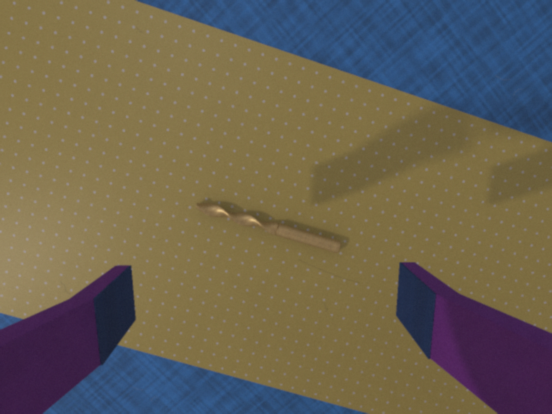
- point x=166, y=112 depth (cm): 22.1
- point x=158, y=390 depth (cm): 25.3
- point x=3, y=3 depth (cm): 20.9
